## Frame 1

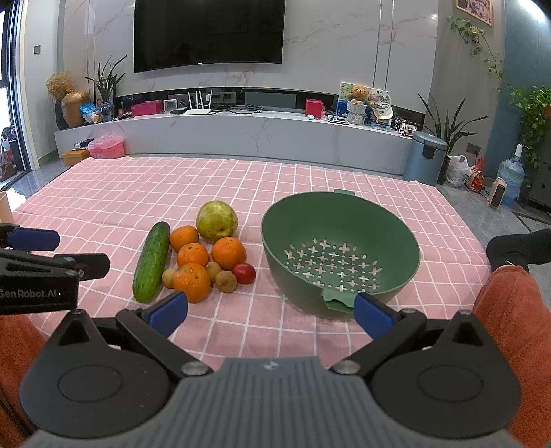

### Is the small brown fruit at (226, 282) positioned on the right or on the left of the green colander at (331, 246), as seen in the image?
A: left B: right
A

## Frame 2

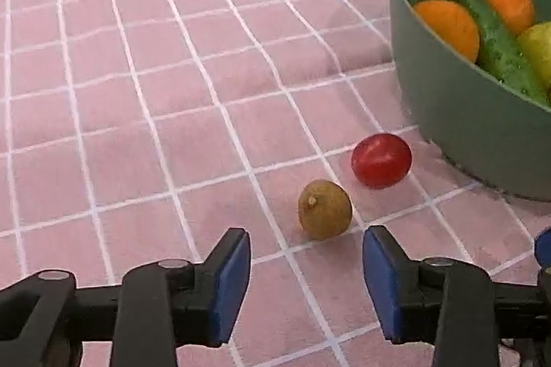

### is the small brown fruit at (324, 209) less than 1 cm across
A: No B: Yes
A

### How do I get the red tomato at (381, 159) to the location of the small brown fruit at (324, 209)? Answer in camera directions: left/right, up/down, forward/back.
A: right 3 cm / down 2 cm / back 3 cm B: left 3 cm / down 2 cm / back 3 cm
B

